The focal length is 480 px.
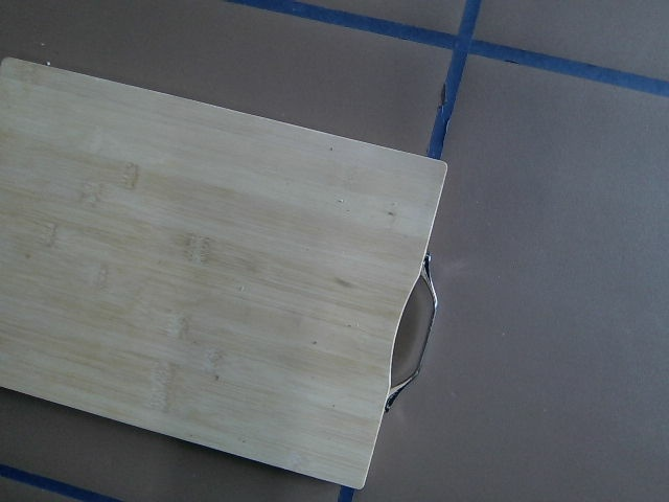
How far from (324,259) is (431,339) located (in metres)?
0.10

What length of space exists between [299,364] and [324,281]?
6.3 centimetres

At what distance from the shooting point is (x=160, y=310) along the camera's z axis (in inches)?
13.99

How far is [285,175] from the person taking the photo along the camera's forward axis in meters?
0.35

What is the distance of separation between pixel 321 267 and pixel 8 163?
0.817 ft

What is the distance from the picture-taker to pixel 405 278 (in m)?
0.34

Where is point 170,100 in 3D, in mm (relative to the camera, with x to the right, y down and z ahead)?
(-121, -109, 354)

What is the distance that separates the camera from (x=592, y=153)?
0.34 metres

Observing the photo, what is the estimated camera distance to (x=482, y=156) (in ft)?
1.14

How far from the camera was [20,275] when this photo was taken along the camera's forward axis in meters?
0.36

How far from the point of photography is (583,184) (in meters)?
0.34

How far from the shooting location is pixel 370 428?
34.9 cm

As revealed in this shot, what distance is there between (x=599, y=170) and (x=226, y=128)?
269 millimetres

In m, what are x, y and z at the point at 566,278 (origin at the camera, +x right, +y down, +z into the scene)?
(0.165, 0.021, 0.347)

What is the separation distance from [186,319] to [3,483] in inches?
8.06

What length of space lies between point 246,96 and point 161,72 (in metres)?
0.07

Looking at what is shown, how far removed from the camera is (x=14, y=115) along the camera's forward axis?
362 mm

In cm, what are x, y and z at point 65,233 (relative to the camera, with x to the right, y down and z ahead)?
(-20.1, -1.2, 35.9)
